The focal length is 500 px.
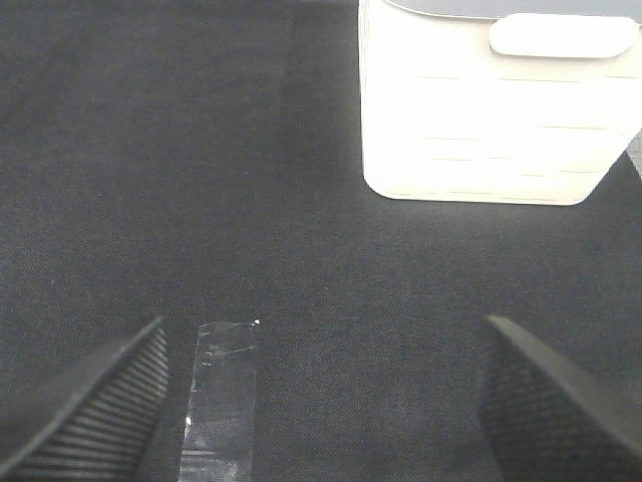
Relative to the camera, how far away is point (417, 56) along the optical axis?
0.321 metres

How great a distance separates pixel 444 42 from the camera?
311 millimetres

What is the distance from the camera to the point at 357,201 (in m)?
0.439

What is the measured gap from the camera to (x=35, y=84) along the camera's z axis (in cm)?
53.8

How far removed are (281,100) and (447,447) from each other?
0.367 m

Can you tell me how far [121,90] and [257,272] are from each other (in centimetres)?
28.2

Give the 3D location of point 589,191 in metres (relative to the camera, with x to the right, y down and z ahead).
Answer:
(0.222, -0.027, 0.420)

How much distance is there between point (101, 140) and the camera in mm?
484

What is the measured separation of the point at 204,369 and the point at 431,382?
0.497 feet

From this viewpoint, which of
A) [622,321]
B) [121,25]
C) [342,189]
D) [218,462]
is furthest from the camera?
[121,25]

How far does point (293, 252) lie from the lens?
1.318 feet

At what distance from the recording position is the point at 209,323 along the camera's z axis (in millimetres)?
358

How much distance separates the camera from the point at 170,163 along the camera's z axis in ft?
1.528

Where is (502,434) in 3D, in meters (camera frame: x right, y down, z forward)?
(0.036, 0.042, 0.102)

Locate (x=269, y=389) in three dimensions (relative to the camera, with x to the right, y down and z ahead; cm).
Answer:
(-3.4, 10.8, 32.8)

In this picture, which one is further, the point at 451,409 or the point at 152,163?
the point at 152,163

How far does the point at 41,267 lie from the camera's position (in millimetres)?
387

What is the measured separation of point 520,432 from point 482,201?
0.361 m

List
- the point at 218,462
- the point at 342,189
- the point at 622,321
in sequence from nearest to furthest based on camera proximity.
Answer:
the point at 218,462 → the point at 622,321 → the point at 342,189

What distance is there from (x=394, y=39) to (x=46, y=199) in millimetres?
318

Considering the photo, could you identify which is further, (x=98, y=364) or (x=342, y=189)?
(x=342, y=189)

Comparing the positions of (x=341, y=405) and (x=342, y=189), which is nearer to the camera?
(x=341, y=405)

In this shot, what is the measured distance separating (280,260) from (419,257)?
0.111 metres
